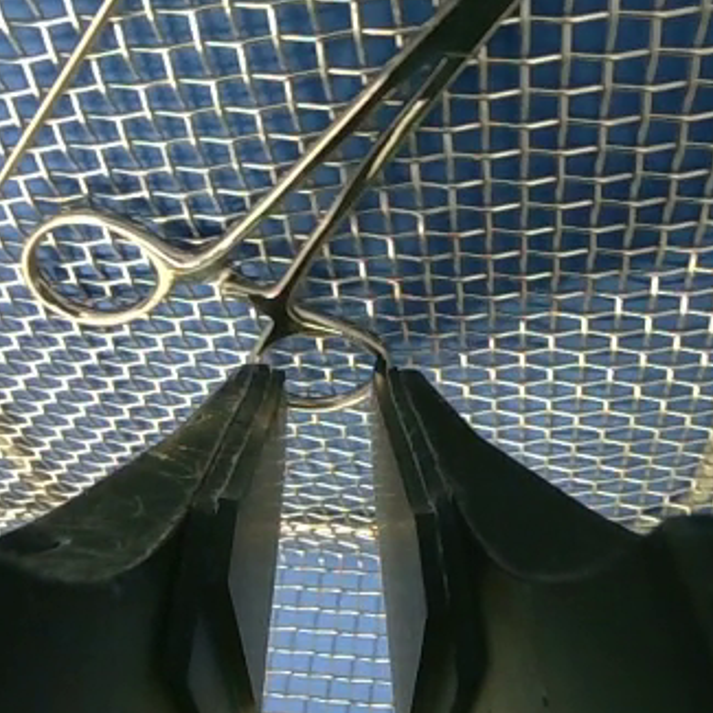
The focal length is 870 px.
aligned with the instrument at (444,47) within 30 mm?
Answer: No.
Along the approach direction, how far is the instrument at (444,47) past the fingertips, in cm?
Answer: 0.8 cm.
